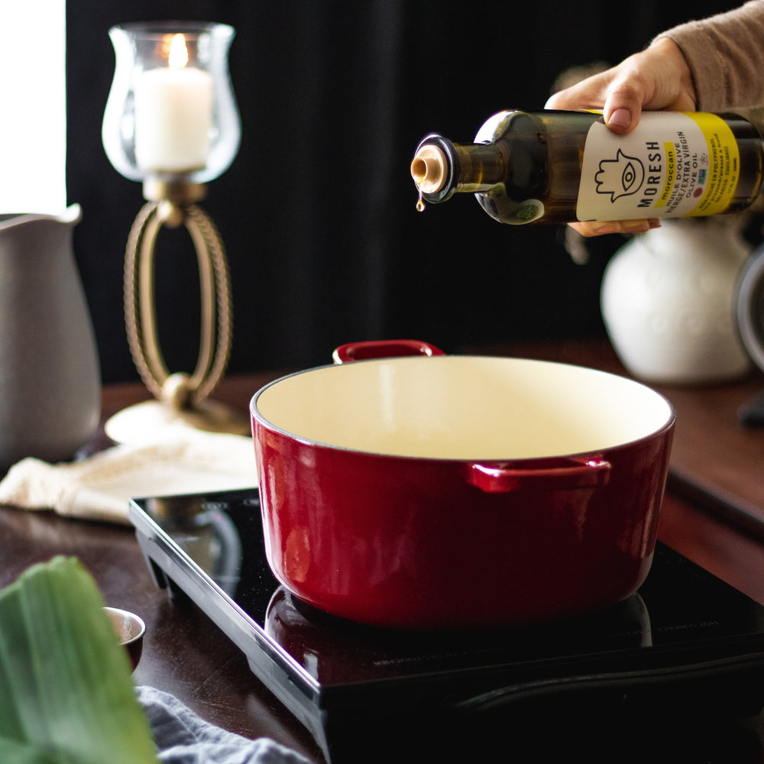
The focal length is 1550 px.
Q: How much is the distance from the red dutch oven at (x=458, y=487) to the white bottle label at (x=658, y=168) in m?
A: About 0.27 metres
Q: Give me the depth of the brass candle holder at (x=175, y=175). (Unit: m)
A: About 1.34 metres
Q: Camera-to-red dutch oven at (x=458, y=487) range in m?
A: About 0.79 metres
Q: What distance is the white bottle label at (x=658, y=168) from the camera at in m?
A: About 0.94 metres
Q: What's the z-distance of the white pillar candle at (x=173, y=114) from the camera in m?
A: About 1.33 metres
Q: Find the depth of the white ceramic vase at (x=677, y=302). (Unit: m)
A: About 1.45 metres
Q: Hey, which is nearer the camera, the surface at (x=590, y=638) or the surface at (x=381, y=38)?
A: The surface at (x=590, y=638)
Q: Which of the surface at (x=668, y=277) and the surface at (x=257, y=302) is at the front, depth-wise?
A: The surface at (x=668, y=277)
